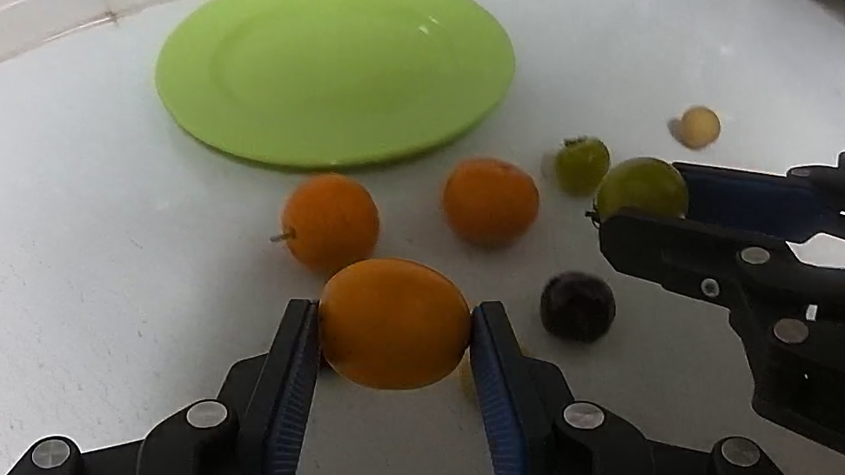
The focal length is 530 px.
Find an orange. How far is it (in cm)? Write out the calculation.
Pixel: (392, 321)
Endpoints: (319, 324), (469, 324)
Size in pixels = 469 - 319 = 150 px
True size ≈ 3.2 cm
Distance from the camera = focal length * true size / size in pixels = 530 * 3.2 / 150 = 11.3 cm
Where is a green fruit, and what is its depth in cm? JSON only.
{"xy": [640, 183], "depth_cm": 13.4}
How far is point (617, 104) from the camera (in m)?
0.317
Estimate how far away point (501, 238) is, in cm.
22.0
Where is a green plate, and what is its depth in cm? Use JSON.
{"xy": [339, 66], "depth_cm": 32.3}
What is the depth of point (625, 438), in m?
0.068
